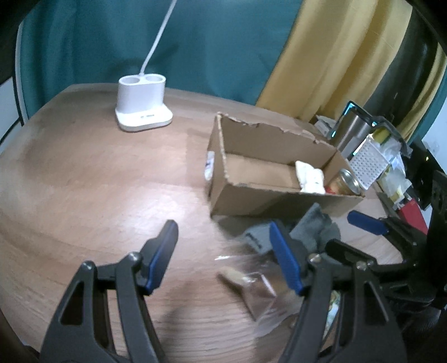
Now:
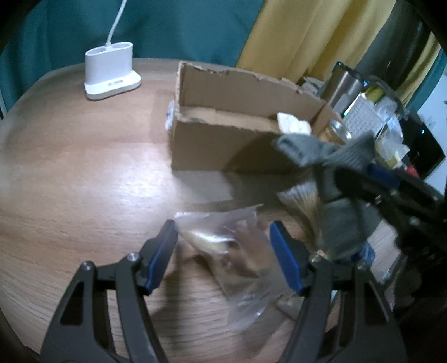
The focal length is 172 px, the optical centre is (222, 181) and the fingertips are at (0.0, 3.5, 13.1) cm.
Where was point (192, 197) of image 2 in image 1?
[228, 240]
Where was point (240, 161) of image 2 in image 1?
[272, 212]
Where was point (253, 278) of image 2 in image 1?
[272, 298]
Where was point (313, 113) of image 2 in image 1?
[326, 159]
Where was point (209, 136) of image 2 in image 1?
[250, 195]
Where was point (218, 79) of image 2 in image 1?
[249, 131]
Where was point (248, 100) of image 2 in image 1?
[272, 149]
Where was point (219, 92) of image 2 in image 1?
[249, 142]
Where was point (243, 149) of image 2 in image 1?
[275, 204]
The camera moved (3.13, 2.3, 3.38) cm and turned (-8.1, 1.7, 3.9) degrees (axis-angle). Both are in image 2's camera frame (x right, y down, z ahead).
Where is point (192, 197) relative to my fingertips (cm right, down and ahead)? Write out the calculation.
In image 1: (228, 240)
Lens distortion: small
Without the rotation = (228, 240) rotated by (8.1, -1.7, -3.9) degrees = (226, 214)
Shift in x = 226 − 192 = 34 px
Pixels from centre = 226 − 222 = 4 px
Depth = (focal length × move right − pixels from centre × move ahead) ÷ shift = (172 × 3.13 − 4 × 3.38) ÷ 34 = (538.36 − 13.52) ÷ 34 = 524.84 ÷ 34 = 15.4 cm
Right of the camera = (x − centre x) × depth ÷ focal length = (192 − 222) × 15.4 ÷ 172 = -2.7 cm
Down from the camera = (y − centre y) × depth ÷ focal length = (197 − 181) × 15.4 ÷ 172 = 1.4 cm
From the fingertips = (right, down, depth) − fingertips = (-2.7, 1.4, 15.4) − (0.0, 3.5, 13.1) = (-2.7, -2.1, 2.3) cm
Would closing now pinch that exact spot? no
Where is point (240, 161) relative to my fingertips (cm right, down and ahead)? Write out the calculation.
In image 1: (272, 212)
Lens distortion: too large to triangulate
Depth ≈ 16.9 cm
Right of the camera = (x − centre x) × depth ÷ focal length = (240 − 222) × 16.9 ÷ 172 = 1.8 cm
Down from the camera = (y − centre y) × depth ÷ focal length = (161 − 181) × 16.9 ÷ 172 = -2.0 cm
From the fingertips = (right, down, depth) − fingertips = (1.8, -2.0, 16.9) − (0.0, 3.5, 13.1) = (1.8, -5.5, 3.8) cm
Would closing now pinch that exact spot? no
